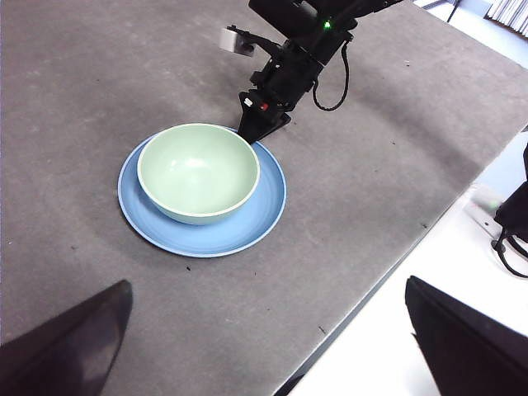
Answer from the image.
What's the remaining forward stroke to the green bowl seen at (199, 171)?
37 centimeters
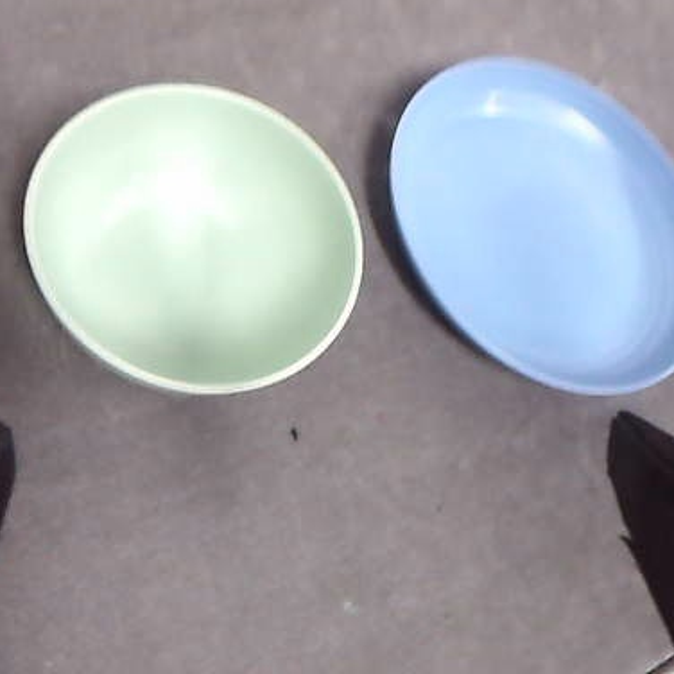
What's the remaining forward stroke to the green bowl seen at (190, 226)?
25 centimeters
